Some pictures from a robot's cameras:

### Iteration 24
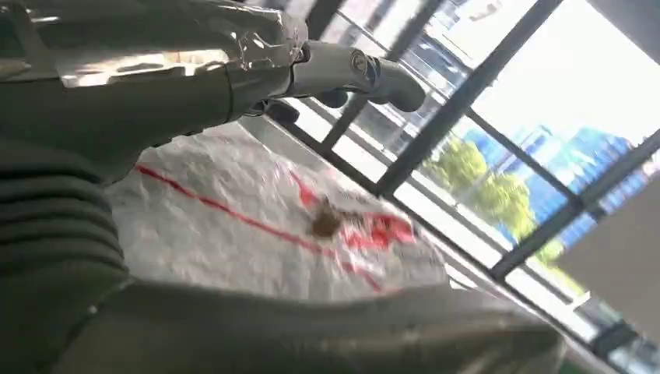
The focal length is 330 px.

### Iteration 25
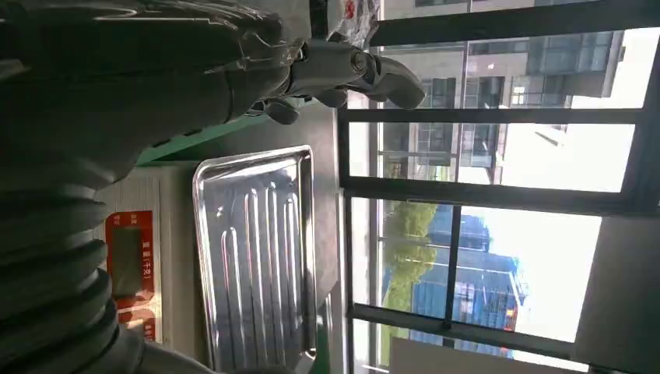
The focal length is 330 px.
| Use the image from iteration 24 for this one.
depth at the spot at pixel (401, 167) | 2.91m |
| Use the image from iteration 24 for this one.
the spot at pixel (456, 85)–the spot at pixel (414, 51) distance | 0.43m |
